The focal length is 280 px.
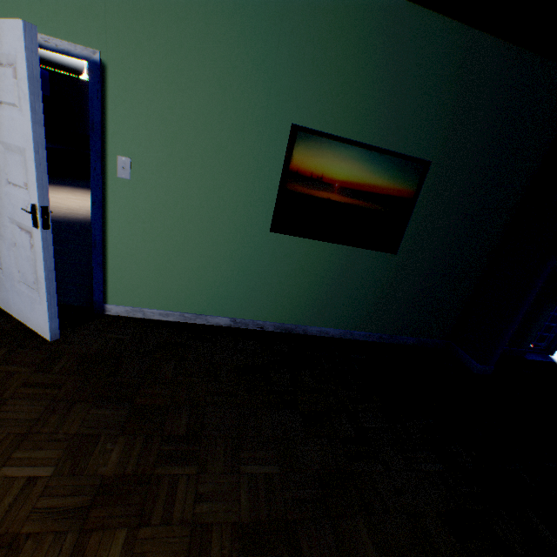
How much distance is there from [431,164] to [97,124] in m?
3.07

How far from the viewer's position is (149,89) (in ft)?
7.34

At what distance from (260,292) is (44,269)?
186 centimetres

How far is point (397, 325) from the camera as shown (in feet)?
11.6

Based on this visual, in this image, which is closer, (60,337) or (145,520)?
(145,520)

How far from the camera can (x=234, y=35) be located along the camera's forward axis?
2.19 m

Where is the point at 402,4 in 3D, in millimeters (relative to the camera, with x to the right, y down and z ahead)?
(1013, -2236, 2275)

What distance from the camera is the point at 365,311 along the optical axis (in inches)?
133

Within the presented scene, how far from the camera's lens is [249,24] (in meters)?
2.18

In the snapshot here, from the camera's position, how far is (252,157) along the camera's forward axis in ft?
8.35

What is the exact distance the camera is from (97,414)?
1847mm

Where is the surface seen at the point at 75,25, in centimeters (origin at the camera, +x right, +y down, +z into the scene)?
(-148, -184, 203)

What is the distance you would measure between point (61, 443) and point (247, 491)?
1.13 m

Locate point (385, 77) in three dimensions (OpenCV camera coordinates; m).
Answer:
(0.95, -1.77, 2.46)

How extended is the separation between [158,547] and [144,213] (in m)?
2.36

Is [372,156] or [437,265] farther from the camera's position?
[437,265]

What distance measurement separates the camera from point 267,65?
2295mm

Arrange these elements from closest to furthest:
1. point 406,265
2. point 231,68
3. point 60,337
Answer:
point 231,68 → point 60,337 → point 406,265

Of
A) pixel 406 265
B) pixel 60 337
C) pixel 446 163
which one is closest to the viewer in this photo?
pixel 60 337

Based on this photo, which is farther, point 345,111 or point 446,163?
point 446,163

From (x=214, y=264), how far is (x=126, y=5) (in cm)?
207

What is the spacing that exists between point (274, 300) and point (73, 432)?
2.00m

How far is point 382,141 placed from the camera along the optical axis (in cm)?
266
